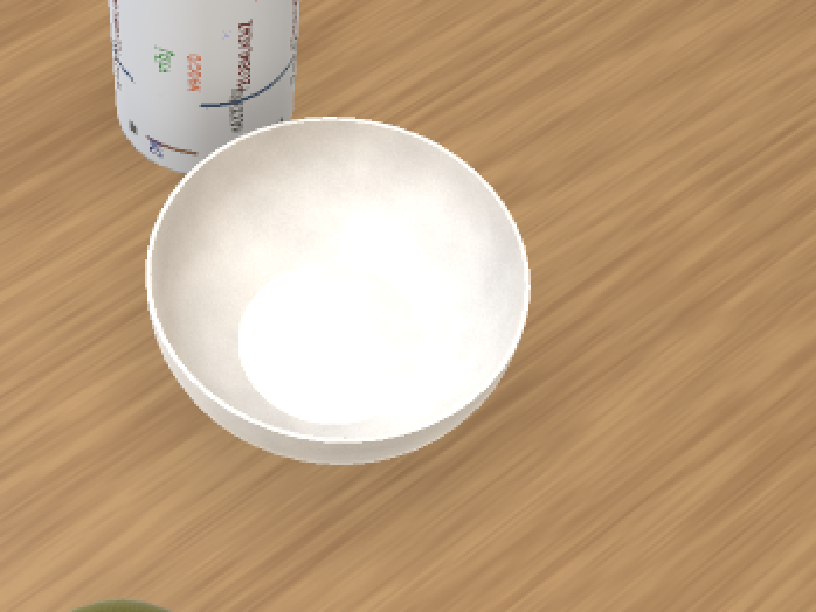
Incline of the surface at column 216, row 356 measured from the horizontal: 35°
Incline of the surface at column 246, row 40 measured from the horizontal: 90°
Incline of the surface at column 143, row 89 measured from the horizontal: 90°
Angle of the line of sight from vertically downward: 32°
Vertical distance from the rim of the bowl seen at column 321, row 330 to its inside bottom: 1.8 inches
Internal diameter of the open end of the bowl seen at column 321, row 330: 4.8 inches
